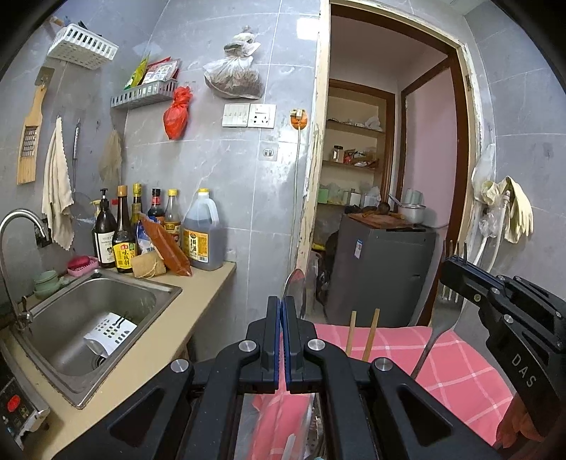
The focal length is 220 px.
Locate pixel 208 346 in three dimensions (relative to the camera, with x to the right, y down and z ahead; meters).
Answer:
(-0.319, 0.449, 0.875)

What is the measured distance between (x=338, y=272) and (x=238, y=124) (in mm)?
1190

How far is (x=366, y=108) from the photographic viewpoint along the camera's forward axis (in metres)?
1.707

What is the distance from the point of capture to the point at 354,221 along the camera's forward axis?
126.3cm

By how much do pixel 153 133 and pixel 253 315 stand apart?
804 millimetres

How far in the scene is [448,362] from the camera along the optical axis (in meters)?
0.305

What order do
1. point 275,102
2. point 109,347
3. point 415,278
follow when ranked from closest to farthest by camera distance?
point 109,347 → point 275,102 → point 415,278

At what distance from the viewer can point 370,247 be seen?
1.080 m

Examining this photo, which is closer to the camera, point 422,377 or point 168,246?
point 422,377

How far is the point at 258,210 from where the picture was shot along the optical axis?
0.700 metres

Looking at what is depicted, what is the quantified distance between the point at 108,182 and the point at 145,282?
17.62 inches

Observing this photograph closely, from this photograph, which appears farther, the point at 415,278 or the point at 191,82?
the point at 415,278

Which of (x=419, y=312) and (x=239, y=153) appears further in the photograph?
(x=419, y=312)

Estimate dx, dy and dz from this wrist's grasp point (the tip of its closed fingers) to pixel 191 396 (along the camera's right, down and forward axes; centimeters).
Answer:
(-3.1, 1.8, -7.1)

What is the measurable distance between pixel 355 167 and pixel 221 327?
1808mm

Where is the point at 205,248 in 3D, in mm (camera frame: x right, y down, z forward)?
(-225, 6, 639)

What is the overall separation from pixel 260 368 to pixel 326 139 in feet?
6.955

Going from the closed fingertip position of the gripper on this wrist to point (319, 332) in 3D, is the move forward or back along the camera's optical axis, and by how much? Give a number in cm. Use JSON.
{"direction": "forward", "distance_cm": 30.6}

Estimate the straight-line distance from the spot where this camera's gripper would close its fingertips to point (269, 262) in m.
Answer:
0.619

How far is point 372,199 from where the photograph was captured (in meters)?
1.773

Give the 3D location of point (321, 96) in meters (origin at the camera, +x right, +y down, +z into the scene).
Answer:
(0.137, -0.498, 0.588)

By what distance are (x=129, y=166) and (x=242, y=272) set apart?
2.060 ft

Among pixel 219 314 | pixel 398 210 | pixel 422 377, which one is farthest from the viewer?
pixel 398 210

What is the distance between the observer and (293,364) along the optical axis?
0.238 feet

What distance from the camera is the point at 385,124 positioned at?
1623 millimetres

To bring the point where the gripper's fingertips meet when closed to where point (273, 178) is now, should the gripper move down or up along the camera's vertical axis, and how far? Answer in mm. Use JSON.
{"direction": "up", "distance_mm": 250}

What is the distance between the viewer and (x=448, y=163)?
3.126ft
